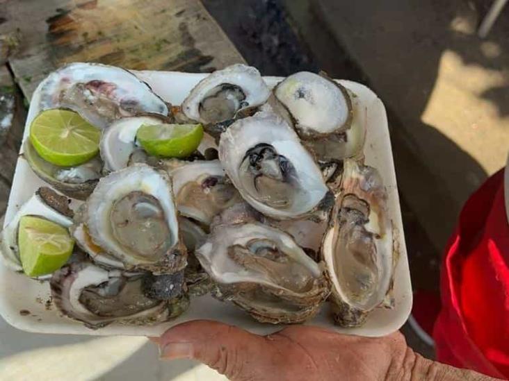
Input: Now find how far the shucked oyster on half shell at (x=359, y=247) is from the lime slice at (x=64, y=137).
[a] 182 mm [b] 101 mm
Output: a
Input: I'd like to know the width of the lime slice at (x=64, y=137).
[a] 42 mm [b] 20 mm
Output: a
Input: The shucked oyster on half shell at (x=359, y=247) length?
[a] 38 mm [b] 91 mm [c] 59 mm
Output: b
